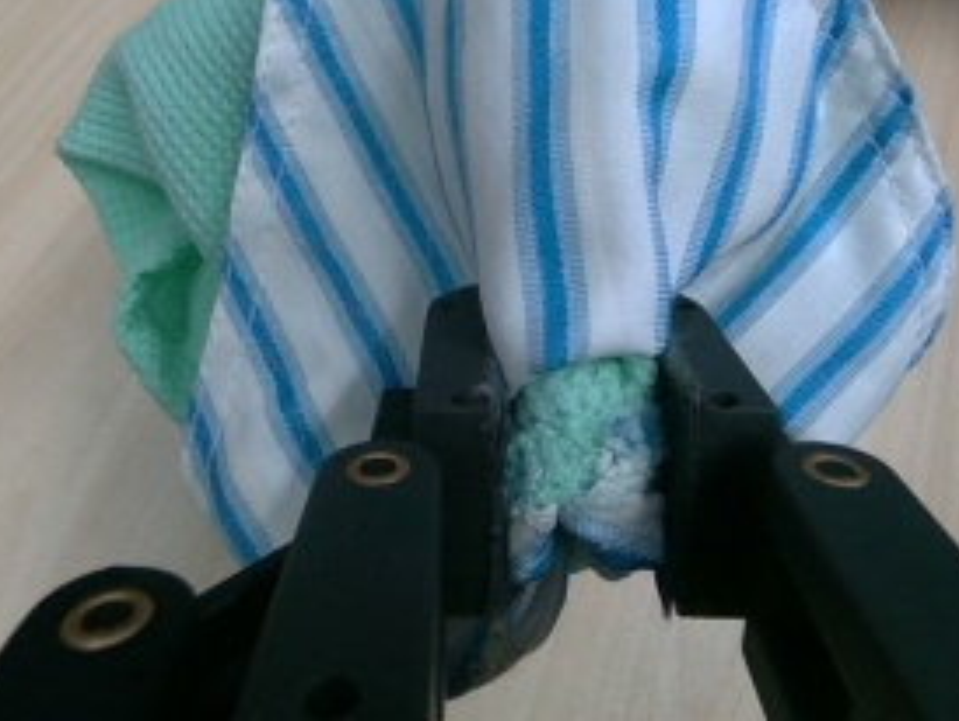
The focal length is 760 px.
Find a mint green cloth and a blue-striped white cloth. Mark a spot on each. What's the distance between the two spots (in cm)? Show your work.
Mint green cloth: pixel (180, 148), depth ~ 13.3 cm
Blue-striped white cloth: pixel (589, 120), depth ~ 8.7 cm
Offset in the image plane ~ 6.6 cm
Depth offset = 13.3 - 8.7 = 4.6 cm
Total distance = sqrt(offset in the image plane**2 + depth offset**2) = sqrt(6.6**2 + 4.6**2) = 8.0 cm
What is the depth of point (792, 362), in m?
0.105
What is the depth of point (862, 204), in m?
0.107
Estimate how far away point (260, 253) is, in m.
0.114
